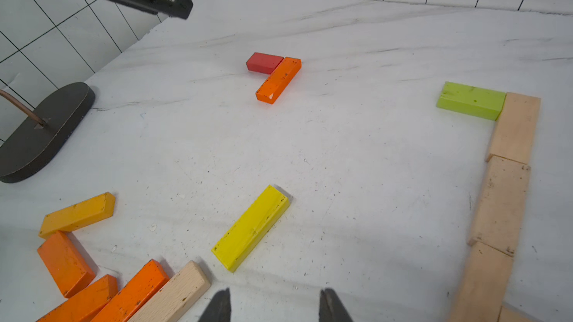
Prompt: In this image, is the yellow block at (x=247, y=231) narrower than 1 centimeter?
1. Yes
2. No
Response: 2

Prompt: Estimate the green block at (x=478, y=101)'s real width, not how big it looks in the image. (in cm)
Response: 3.2 centimeters.

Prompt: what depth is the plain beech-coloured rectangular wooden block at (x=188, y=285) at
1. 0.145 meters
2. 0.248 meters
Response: 2

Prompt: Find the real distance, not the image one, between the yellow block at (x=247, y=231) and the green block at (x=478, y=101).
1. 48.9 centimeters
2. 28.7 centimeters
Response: 2

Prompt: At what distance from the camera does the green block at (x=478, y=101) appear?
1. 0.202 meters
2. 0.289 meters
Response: 2

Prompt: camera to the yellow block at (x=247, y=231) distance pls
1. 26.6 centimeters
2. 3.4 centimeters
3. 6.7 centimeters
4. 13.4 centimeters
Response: 1

